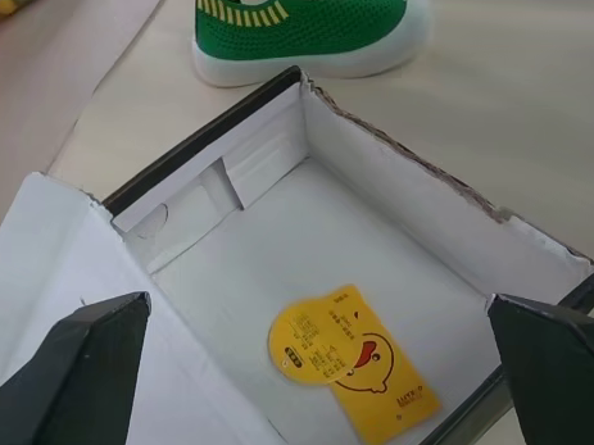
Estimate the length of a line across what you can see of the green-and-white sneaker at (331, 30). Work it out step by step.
Physical span ≈ 15.5 cm
Edge pixels: (195, 30), (429, 30)
Span in the image = 429 − 195 = 234 px
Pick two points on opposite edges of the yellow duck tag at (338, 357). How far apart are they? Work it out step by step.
Physical span ≈ 8.0 cm
Edge pixels: (299, 304), (396, 435)
Span in the image = √((396 − 299)² + (435 − 304)²) = 163 px
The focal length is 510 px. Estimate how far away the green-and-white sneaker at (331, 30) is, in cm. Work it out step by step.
Distance = focal length × physical span ÷ span in the image = 510 × 15.5 ÷ 234 = 33.8 cm
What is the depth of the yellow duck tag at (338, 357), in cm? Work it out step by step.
Distance = focal length × physical span ÷ span in the image = 510 × 8.0 ÷ 163 = 25.0 cm
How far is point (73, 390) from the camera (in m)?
0.068
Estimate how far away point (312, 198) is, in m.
0.294
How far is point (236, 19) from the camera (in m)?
0.318
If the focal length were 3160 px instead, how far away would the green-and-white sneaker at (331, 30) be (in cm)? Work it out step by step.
Distance = focal length × physical span ÷ span in the image = 3160 × 15.5 ÷ 234 = 209.3 cm
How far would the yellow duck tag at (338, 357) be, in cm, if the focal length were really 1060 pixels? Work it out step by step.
Distance = focal length × physical span ÷ span in the image = 1060 × 8.0 ÷ 163 = 52.0 cm
